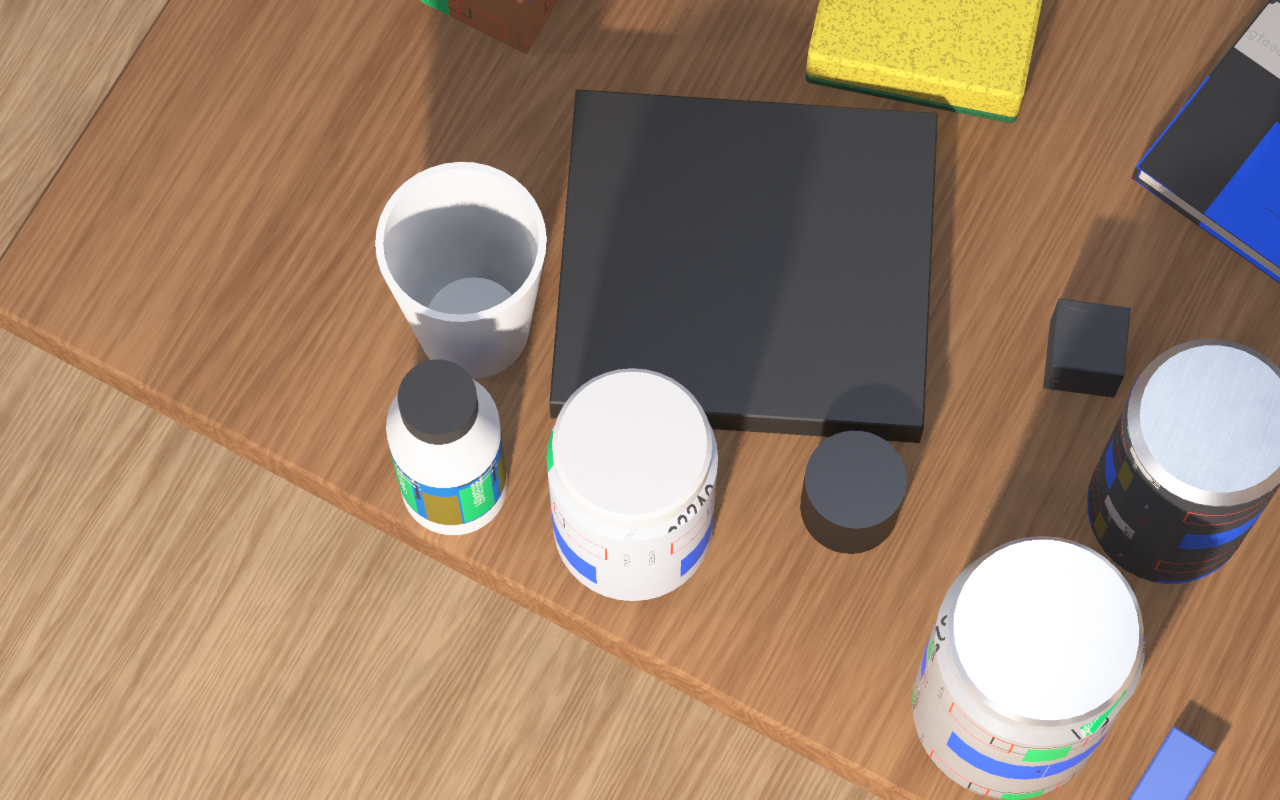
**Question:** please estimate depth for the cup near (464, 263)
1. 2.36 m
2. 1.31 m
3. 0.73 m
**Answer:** 2.

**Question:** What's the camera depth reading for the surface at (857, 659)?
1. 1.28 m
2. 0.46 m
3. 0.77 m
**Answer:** 1.

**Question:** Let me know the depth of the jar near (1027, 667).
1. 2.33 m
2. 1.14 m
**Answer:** 2.

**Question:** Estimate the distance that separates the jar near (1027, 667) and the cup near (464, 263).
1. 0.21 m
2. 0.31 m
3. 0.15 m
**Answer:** 2.

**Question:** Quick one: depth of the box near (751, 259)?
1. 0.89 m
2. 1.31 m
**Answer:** 2.

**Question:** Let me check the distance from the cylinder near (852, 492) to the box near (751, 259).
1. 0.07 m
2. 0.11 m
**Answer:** 2.

